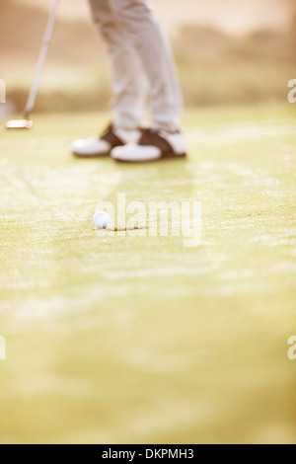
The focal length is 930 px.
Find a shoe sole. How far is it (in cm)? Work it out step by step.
Pixel: (161, 158)
Opposite edges: (112, 159), (186, 156)
Apparent span = √((186 - 112)² + (159 - 156)²) = 74 px
True span ≈ 28.0 cm
Depth = focal length · true span / apparent span = 930 · 28.0 / 74 = 351.9 cm
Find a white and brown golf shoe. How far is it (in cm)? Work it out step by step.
Pixel: (153, 147)
Opposite edges: (111, 154), (185, 141)
Apparent span = √((185 - 111)² + (154 - 141)²) = 75 px
True span ≈ 28.0 cm
Depth = focal length · true span / apparent span = 930 · 28.0 / 75 = 347.2 cm
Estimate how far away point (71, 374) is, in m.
1.824
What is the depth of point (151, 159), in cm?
344.1
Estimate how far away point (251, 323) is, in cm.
191.7
